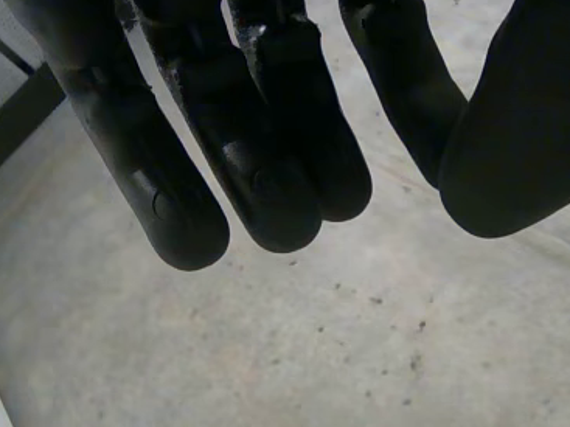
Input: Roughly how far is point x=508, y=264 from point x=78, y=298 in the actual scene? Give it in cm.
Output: 63.1
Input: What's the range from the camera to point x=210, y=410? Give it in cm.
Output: 68.3
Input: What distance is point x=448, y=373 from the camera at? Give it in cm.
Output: 55.6
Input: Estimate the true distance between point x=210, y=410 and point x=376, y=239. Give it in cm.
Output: 26.9
